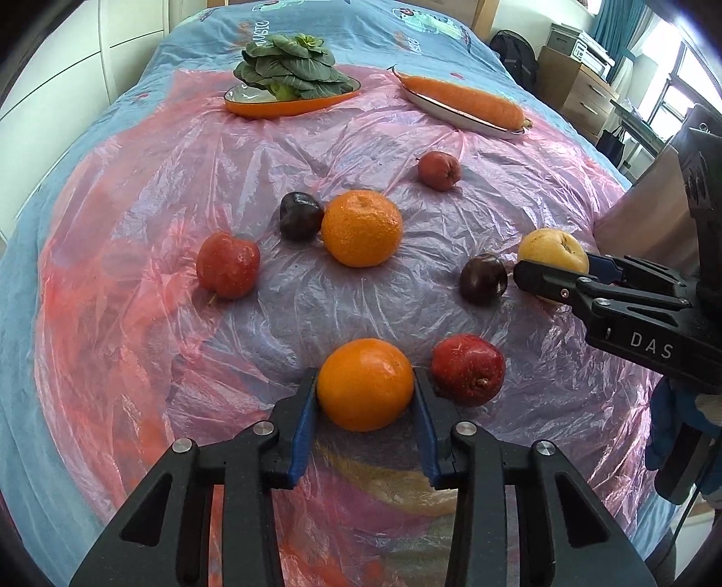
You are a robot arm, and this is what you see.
Operator: please estimate depth for the point at <437, 516>
Roughly is fine.
Robot: 4 inches
Operator: camera to the point at <258, 416> longer than camera to the point at <359, 261>?
Robot: no
Operator: I'd like the distance from the camera to the point at <203, 238>. Roughly is fine.
Robot: 5 inches
Operator: Give the range difference of the point at <213, 165> relative to the point at <364, 375>. Roughly is fine.
Robot: 3 inches
Operator: How far into the scene is the point at <385, 458>, counting from the camera? Roughly is fine.
Robot: 4 inches
Operator: Checking: how far is the point at <437, 516> from the point at <258, 416>? Roughly is fine.
Robot: 4 inches
Operator: Tell me the distance between the point at <385, 458> and the point at <359, 261>. Roughly is fine.
Robot: 4 inches
